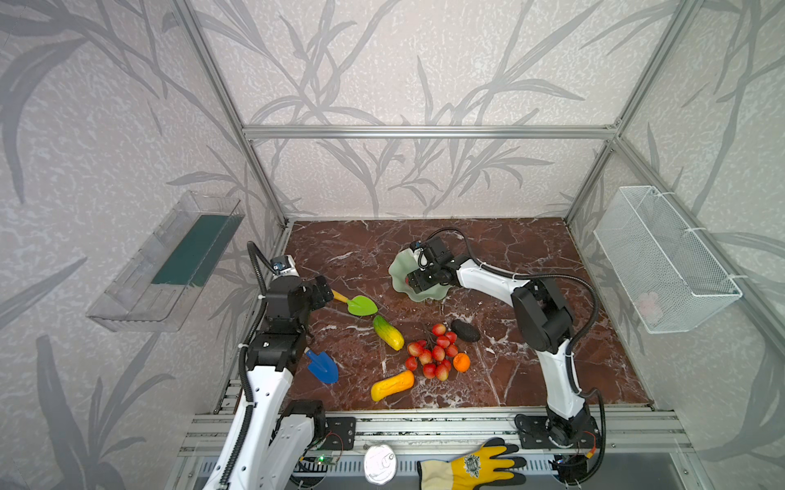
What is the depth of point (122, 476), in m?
0.591
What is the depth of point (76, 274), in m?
0.511
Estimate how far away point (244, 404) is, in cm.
45.6
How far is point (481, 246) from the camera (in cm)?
115.4
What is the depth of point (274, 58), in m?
0.813
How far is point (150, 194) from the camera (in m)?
0.654
